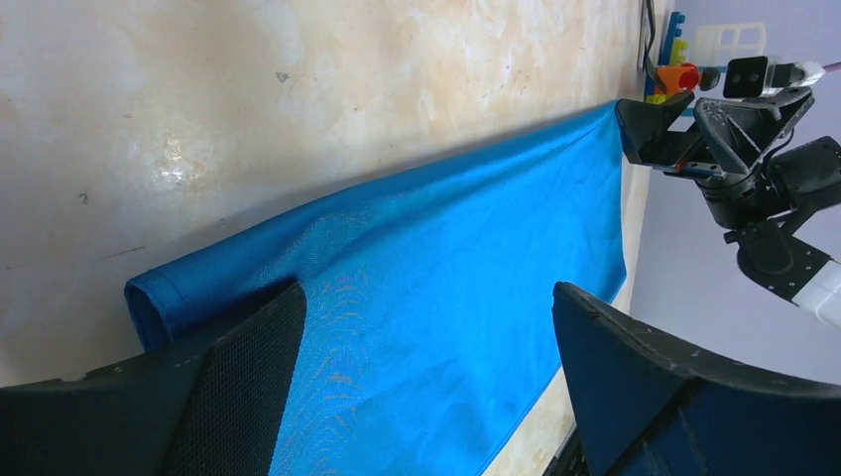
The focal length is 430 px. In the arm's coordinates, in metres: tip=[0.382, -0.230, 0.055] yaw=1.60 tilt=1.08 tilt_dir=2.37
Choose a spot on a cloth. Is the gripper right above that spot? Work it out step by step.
Cloth: at (427, 257)
Where the gripper would land: (355, 275)
Error right in the image: about 0.049 m
Error up in the image: about -0.002 m
Image right, in the arm's axes = (cos(yaw), sin(yaw)) = (cos(1.60), sin(1.60)) = (-0.029, 1.000)
Image up, in the arm's axes = (-sin(yaw), cos(yaw)) = (-1.000, -0.029)
Move = error right * image right + error up * image up = 0.049 * (-0.029, 1.000) + (-0.002) * (-1.000, -0.029) = (0.001, 0.049) m
New position = tip + move = (0.382, -0.230) + (0.001, 0.049) = (0.383, -0.181) m
Distance to move = sqrt(0.001^2 + 0.049^2) = 0.049 m
Lined up (within 0.02 m)? 0.049 >= 0.02, so no
